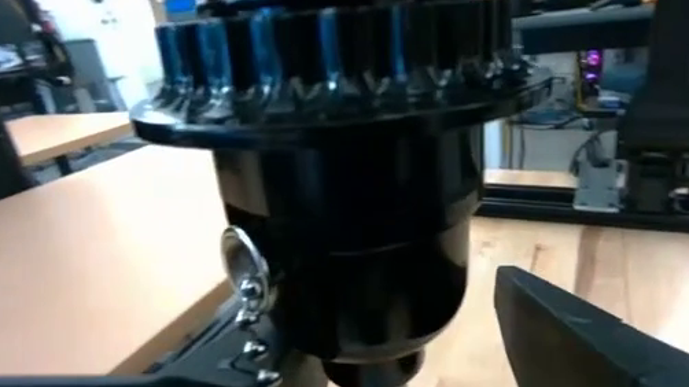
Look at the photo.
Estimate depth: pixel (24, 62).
About 2.432 m from the camera.
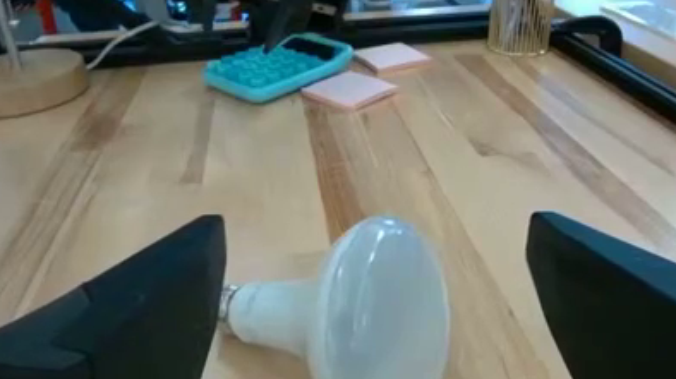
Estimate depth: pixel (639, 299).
About 0.074 m from the camera.
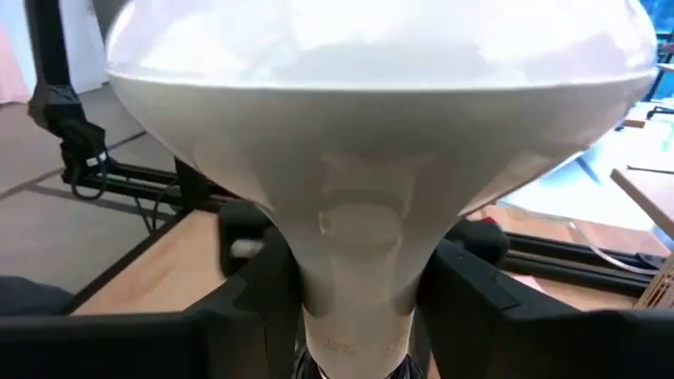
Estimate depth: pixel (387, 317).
About 0.082 m from the camera.
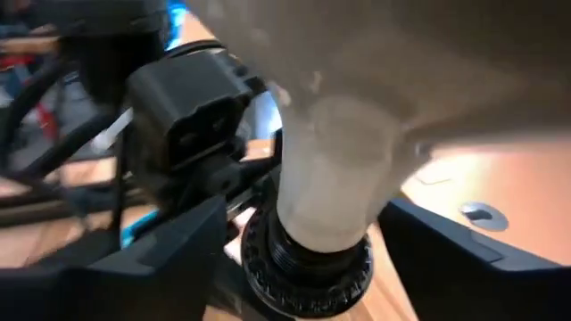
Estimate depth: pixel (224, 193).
About 0.169 m from the camera.
